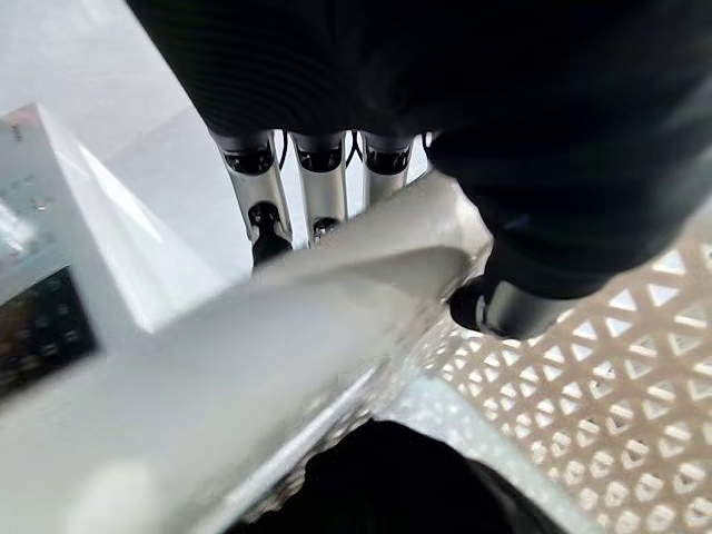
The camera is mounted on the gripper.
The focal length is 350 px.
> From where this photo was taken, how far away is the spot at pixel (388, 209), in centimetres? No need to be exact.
10
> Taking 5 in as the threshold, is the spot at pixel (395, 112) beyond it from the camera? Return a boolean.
false
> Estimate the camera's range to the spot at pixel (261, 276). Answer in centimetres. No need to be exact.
8
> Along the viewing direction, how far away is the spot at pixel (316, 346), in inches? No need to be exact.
3
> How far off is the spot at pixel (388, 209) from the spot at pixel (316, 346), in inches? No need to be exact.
2
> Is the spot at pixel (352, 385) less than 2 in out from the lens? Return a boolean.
false
